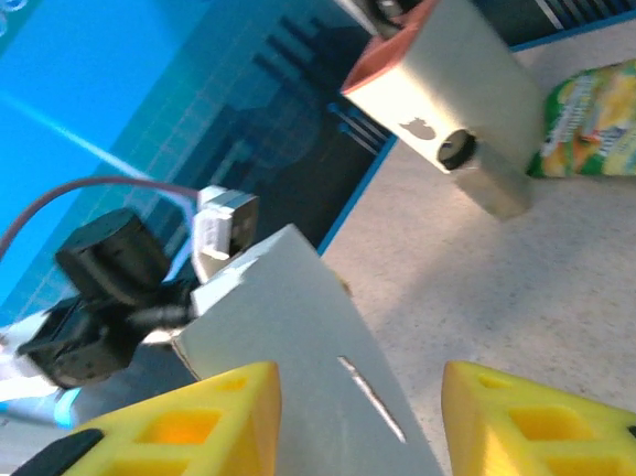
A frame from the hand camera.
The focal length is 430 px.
> Cutting the print down the middle and keeping only the right piece, would you still have most of the bag at (617, 119)?
yes
> Which side should I shove the block at (452, 86) from, right or left, so it slides out of the frame across the more distant side edge?
right
